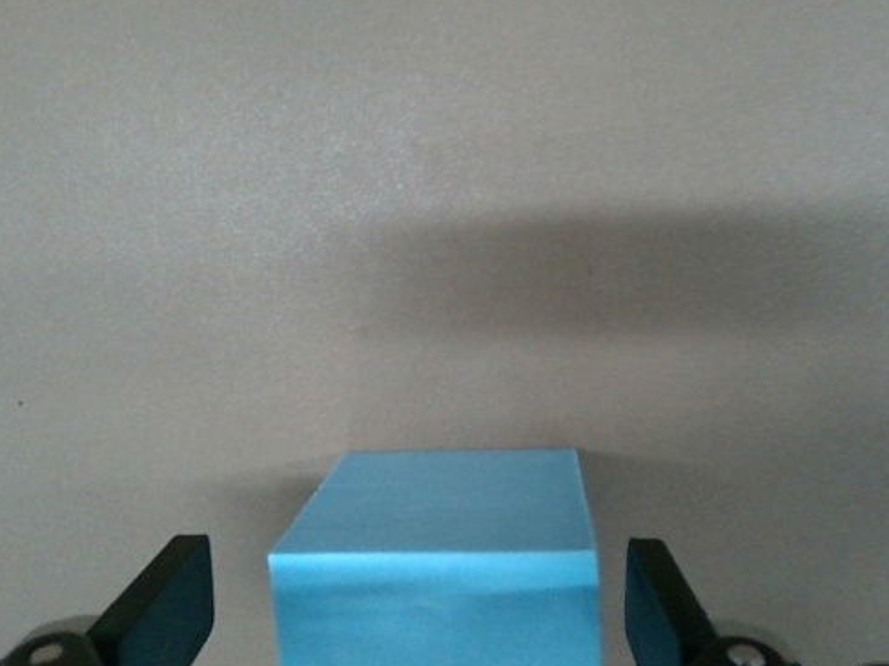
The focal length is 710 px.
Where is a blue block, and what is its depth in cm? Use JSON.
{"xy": [434, 574], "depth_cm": 12.0}
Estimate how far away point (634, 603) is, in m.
0.142
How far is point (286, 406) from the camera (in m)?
0.187
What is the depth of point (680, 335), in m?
0.176
